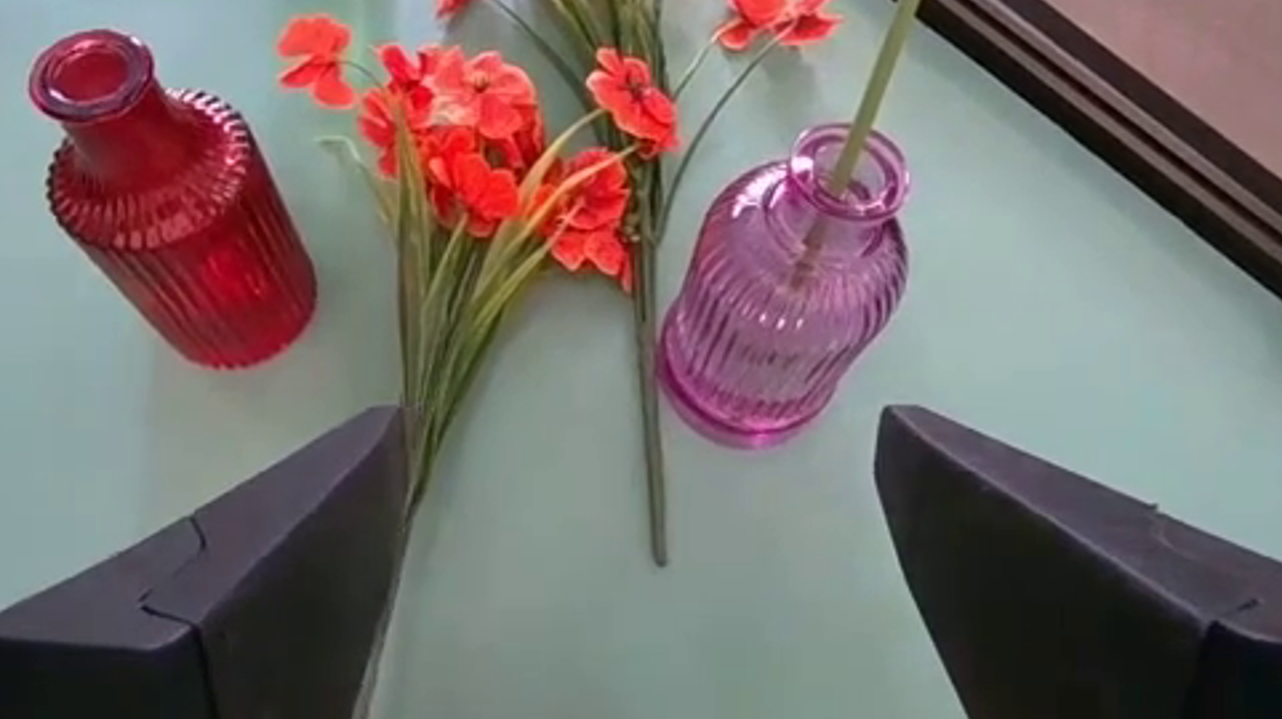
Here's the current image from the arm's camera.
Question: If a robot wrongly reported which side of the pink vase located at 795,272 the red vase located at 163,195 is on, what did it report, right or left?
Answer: right

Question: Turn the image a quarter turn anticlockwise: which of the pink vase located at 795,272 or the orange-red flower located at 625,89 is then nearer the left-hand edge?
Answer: the orange-red flower

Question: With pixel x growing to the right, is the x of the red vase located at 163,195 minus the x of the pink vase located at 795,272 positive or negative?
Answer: negative

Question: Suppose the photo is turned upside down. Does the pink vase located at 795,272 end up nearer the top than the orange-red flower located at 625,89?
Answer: yes

